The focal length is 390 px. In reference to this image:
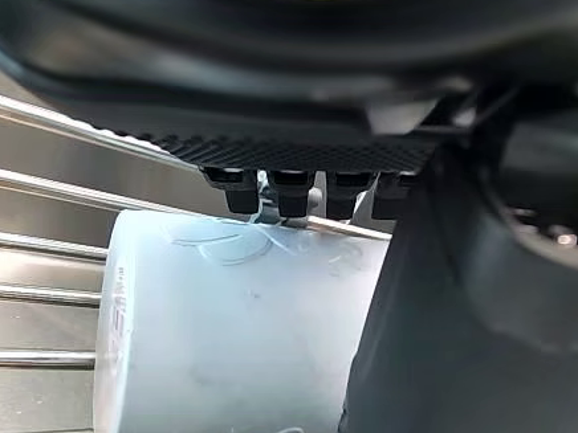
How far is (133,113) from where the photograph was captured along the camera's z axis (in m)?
0.063

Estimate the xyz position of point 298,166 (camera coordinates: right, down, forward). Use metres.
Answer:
(0.002, -0.010, 0.080)

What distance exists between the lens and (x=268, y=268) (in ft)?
0.370

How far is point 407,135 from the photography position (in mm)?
62

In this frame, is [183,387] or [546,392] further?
[183,387]

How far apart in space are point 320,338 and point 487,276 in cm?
6.4

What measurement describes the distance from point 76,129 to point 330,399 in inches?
9.06

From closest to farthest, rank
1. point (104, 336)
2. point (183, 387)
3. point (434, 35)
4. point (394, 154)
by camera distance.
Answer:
1. point (434, 35)
2. point (394, 154)
3. point (183, 387)
4. point (104, 336)

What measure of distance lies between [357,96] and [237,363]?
0.234 feet

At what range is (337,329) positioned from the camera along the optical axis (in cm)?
10.8

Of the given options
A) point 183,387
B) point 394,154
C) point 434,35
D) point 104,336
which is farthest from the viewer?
point 104,336

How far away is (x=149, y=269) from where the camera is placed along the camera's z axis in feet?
0.331

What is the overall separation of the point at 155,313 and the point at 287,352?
35 mm

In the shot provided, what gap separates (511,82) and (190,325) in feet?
0.271

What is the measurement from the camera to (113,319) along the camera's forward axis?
0.106 meters

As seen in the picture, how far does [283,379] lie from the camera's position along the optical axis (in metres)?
0.099

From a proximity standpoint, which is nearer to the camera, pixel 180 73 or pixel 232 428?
pixel 180 73

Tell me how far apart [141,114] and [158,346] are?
0.056 metres

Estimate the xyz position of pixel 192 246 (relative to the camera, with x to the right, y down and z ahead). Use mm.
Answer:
(-26, 9, 109)

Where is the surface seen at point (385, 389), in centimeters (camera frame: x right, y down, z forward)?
(1.6, 3.0, 6.4)

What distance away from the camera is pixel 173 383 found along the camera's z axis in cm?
9.1

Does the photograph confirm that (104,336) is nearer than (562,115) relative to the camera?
No

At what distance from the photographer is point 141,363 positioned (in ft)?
0.297
